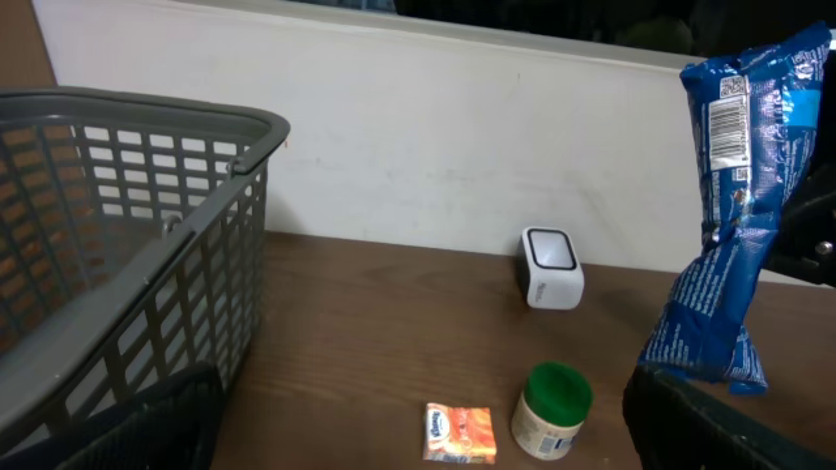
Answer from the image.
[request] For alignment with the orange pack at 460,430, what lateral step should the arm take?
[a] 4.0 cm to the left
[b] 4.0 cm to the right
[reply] [b]
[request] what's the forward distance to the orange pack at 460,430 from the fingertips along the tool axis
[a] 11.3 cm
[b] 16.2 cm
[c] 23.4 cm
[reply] [c]
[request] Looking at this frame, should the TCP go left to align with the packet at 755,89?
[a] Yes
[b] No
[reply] [b]
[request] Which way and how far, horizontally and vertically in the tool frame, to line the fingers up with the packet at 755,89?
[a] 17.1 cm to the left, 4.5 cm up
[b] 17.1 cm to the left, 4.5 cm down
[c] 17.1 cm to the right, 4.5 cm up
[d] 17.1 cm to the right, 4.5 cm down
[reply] [c]
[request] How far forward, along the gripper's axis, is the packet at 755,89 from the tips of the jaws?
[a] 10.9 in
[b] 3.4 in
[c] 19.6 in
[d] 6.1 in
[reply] [d]
